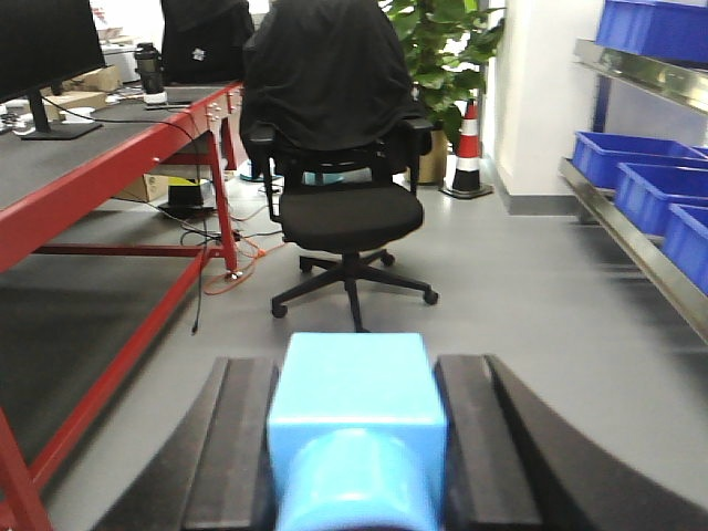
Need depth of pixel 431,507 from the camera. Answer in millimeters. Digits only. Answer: 83
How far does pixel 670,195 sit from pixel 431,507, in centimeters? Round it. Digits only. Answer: 197
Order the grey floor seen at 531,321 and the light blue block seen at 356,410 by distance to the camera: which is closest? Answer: light blue block
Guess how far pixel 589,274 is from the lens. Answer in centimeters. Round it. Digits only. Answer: 237
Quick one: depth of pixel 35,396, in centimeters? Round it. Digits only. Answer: 172
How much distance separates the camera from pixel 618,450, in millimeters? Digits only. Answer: 1480
